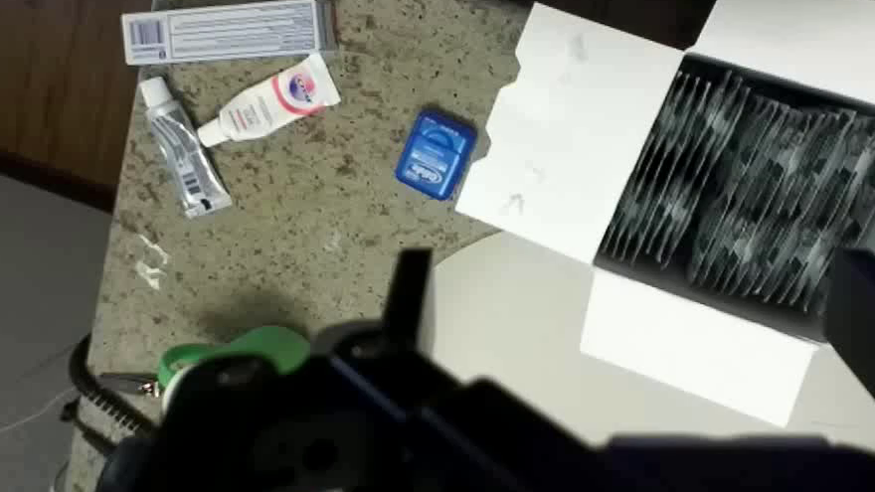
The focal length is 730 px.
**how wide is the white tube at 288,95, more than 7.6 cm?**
No.

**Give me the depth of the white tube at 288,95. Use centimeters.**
49.0

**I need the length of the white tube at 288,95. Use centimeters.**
10.1

